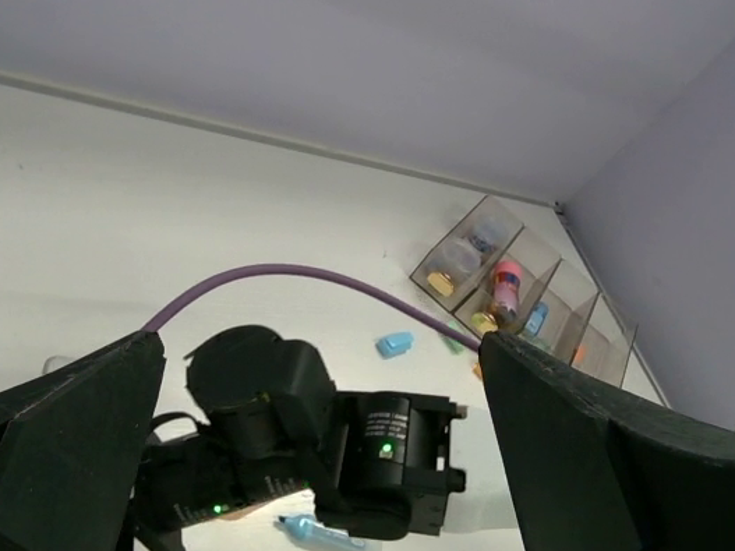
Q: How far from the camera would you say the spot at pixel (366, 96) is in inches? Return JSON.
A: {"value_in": 32.6}
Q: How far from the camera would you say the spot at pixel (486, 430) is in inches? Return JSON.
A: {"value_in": 13.1}
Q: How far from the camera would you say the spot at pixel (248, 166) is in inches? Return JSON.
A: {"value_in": 29.8}
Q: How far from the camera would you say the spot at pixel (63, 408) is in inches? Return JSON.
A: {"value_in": 3.7}
